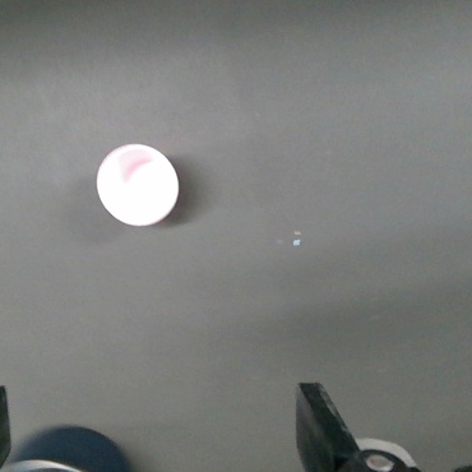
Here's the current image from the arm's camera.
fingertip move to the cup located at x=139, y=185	left: 4.1 centimetres, up: 7.7 centimetres and forward: 39.2 centimetres
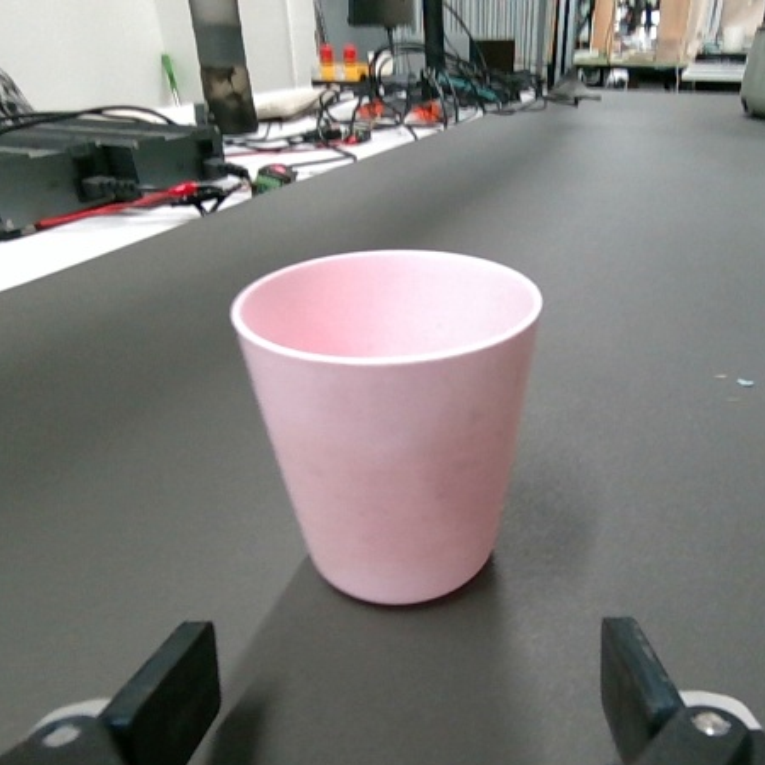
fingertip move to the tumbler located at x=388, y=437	left: 0.4 centimetres, up: 5.9 centimetres and back: 1.3 centimetres
